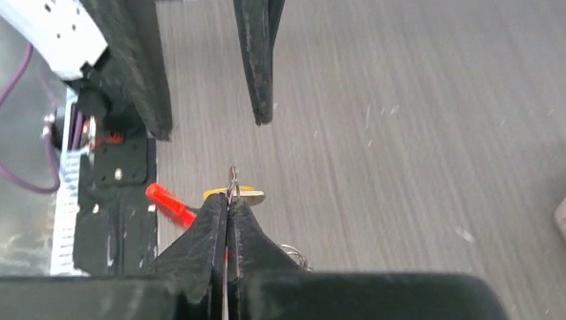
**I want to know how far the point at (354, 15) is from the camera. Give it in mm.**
666 mm.

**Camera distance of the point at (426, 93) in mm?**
614 mm.

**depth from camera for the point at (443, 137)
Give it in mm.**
585 mm.

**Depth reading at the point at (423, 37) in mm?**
656 mm.

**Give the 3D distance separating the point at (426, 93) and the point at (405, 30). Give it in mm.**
117 mm.

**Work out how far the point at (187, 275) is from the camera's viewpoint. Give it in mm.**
80 mm.

